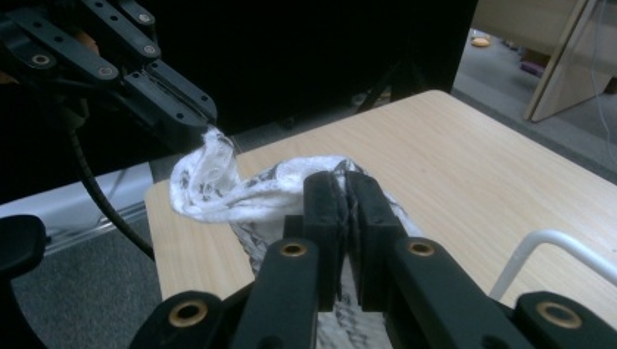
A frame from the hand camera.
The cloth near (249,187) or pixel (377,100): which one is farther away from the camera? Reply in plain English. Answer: Ranking the cloth near (249,187) and pixel (377,100) by depth, the farther comes out as pixel (377,100).
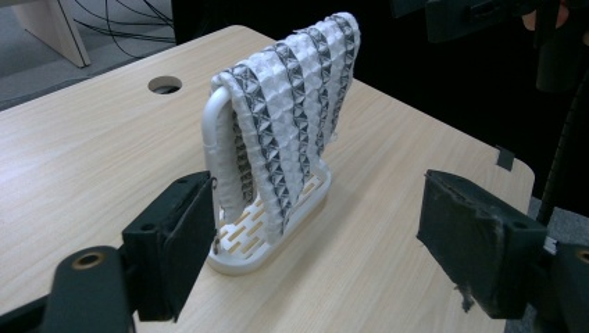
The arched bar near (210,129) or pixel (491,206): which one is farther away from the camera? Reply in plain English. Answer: Ranking the arched bar near (210,129) and pixel (491,206) by depth, the farther comes out as the arched bar near (210,129).
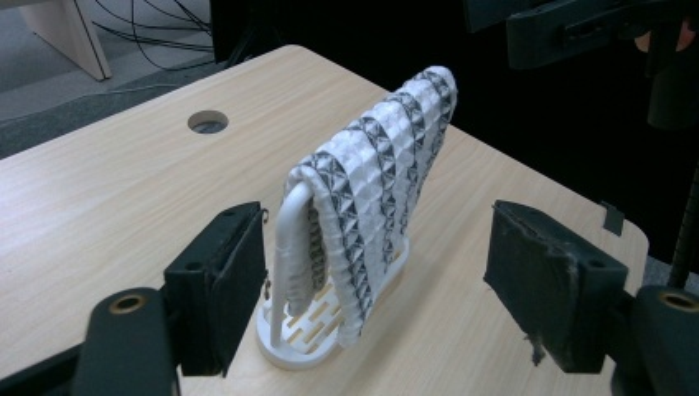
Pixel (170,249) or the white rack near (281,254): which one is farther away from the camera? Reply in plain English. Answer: Ranking pixel (170,249) and the white rack near (281,254) by depth, the farther comes out as pixel (170,249).
